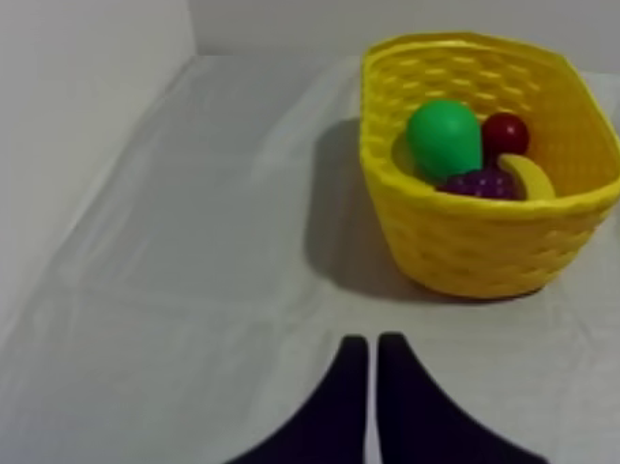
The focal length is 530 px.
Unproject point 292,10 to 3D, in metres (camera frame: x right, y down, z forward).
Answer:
(-0.028, -0.295, 0.658)

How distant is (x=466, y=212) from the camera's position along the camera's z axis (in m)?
0.296

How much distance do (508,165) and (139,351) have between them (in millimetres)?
336

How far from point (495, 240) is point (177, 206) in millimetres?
303

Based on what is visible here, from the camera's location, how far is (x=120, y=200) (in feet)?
1.686

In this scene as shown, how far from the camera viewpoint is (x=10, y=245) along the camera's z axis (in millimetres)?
406

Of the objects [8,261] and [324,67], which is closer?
[8,261]

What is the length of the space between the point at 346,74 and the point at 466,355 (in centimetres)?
40.2

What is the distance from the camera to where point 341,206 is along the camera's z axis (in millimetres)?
460

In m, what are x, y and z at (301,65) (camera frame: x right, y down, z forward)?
(-0.013, -0.213, 0.654)

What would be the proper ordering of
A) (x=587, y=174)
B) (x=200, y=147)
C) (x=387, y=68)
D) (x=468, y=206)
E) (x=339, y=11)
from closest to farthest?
(x=468, y=206), (x=587, y=174), (x=387, y=68), (x=200, y=147), (x=339, y=11)

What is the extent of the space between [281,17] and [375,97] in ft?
0.989

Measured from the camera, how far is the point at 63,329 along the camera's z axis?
1.320 feet

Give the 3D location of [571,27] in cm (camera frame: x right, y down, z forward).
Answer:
(33.5, -26.8, 58.7)

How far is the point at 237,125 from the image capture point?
0.574 meters

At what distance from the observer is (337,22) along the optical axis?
0.657 m

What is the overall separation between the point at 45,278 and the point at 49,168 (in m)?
0.103

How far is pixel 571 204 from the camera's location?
28.7 centimetres

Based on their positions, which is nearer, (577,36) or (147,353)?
(147,353)

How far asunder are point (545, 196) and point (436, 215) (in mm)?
144

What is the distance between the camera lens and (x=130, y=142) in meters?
0.587

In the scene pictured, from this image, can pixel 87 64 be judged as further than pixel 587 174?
Yes

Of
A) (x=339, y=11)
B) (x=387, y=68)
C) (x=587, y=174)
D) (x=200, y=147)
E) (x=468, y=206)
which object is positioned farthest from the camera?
(x=339, y=11)
